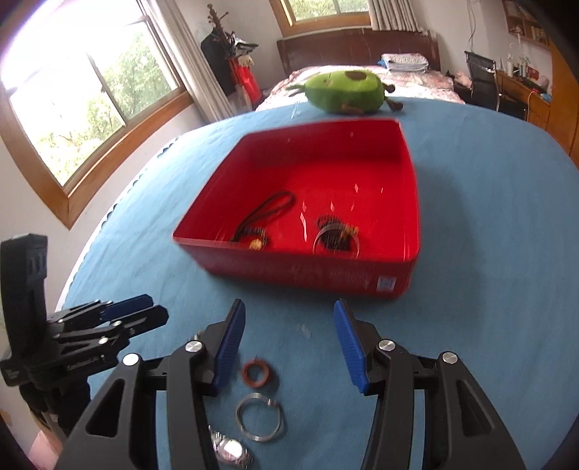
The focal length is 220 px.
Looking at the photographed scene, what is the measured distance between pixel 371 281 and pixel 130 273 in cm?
38.8

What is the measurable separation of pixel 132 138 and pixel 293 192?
60.83 inches

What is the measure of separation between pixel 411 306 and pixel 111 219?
73.9 centimetres

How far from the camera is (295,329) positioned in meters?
0.200

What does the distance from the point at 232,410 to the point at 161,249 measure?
0.910ft

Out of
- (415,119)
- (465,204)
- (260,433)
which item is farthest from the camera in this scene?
(415,119)

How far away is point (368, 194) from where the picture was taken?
10.71 inches

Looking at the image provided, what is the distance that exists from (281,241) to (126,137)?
62.14 inches

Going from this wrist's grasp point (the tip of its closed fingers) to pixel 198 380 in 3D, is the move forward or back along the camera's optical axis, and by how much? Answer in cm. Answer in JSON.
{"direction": "back", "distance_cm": 6.8}

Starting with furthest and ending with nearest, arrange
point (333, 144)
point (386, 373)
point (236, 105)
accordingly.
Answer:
1. point (236, 105)
2. point (333, 144)
3. point (386, 373)

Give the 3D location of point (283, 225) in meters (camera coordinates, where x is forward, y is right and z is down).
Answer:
(0.280, -0.007, -0.027)

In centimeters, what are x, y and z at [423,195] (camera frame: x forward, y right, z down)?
(24.3, 17.2, -6.6)

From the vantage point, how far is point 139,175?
0.630m

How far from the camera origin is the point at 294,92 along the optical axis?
0.432 meters

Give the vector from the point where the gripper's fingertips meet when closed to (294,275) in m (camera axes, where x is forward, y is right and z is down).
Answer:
(0.070, 0.003, -0.010)

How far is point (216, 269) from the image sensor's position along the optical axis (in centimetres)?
24.9

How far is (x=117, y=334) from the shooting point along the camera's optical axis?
0.117 meters

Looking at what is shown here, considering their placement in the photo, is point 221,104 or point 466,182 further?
point 221,104

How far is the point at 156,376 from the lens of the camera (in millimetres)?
61

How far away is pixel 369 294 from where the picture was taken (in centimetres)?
19.1

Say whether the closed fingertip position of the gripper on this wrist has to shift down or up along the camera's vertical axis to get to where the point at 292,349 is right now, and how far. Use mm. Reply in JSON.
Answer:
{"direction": "down", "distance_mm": 58}

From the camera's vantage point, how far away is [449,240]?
0.199 m

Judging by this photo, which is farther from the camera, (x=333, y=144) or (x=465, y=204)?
(x=333, y=144)

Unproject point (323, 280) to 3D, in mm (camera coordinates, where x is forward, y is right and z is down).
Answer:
(191, 30, 29)

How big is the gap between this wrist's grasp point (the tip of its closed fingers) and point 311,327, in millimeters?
80

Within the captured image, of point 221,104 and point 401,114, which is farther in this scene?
point 221,104

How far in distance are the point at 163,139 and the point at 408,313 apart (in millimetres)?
1848
